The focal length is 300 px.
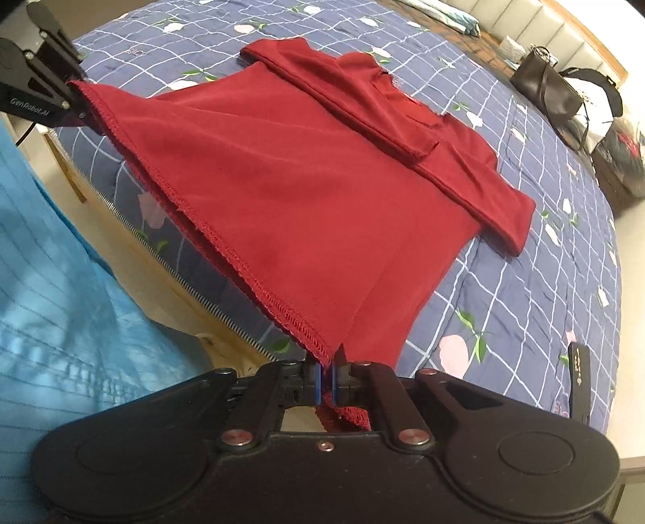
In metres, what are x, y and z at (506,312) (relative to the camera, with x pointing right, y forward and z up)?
(0.241, 0.348, -0.046)

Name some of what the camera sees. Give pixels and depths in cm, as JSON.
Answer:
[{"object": "black leather handbag", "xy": [548, 93], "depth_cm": 79.0}]

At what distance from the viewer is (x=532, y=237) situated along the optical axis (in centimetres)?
43.5

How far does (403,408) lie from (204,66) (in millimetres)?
538

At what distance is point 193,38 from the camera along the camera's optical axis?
0.409 metres

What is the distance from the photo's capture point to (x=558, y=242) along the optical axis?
18.31 inches

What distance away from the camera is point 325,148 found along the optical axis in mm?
346

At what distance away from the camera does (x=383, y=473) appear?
4.6 centimetres

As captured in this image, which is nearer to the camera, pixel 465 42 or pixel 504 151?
pixel 504 151

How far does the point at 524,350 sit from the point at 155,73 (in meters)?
0.689

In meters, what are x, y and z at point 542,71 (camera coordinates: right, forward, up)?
(0.875, 0.761, 0.838)

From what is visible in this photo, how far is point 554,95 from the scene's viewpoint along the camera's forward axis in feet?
2.572

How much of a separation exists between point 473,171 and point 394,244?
8.97 inches

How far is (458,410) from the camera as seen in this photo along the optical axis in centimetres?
6.5

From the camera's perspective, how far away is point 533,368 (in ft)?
1.073

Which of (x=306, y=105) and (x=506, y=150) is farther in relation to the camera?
(x=506, y=150)

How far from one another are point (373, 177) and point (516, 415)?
1.086 ft

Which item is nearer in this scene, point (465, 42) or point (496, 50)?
point (465, 42)
